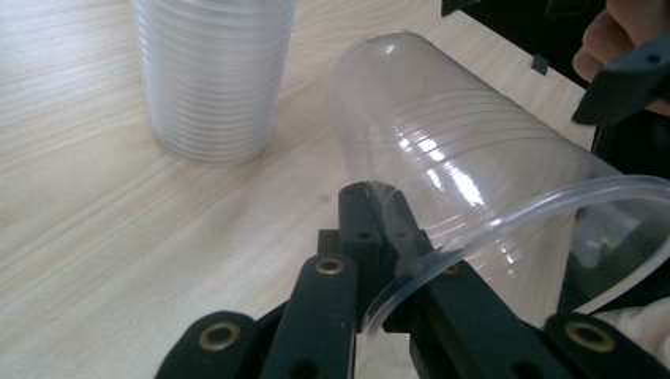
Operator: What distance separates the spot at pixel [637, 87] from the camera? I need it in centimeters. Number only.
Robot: 10.2
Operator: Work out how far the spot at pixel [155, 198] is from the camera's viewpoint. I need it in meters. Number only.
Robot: 0.174
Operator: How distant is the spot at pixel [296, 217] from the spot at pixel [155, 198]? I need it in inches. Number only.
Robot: 2.9
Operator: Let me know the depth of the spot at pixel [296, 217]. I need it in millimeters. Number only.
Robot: 193
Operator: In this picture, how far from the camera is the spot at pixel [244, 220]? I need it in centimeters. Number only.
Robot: 18.2
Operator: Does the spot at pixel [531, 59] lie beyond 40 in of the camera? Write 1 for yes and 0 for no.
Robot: 0
